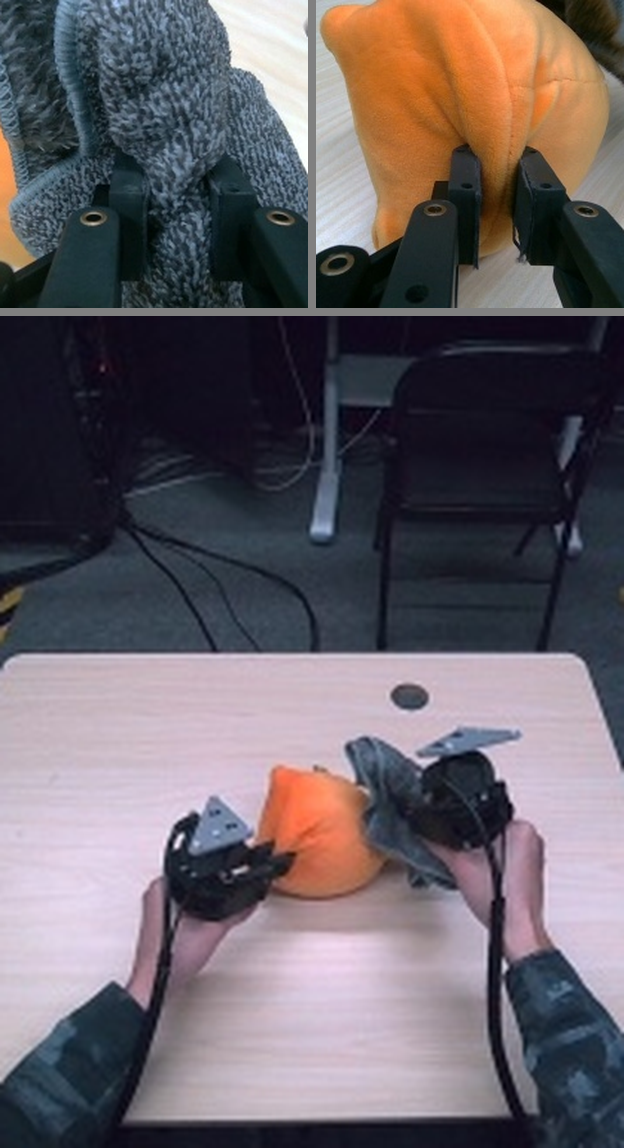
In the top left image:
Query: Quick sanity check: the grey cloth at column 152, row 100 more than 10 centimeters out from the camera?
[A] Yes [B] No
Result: [B] No
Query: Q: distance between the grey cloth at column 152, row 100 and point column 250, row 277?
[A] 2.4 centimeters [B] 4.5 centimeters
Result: [B] 4.5 centimeters
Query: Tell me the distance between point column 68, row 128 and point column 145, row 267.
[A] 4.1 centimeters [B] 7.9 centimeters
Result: [A] 4.1 centimeters
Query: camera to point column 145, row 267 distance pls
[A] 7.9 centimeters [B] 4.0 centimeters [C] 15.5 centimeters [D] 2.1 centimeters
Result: [A] 7.9 centimeters
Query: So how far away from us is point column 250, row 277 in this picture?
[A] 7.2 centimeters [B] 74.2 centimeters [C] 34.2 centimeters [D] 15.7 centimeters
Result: [A] 7.2 centimeters
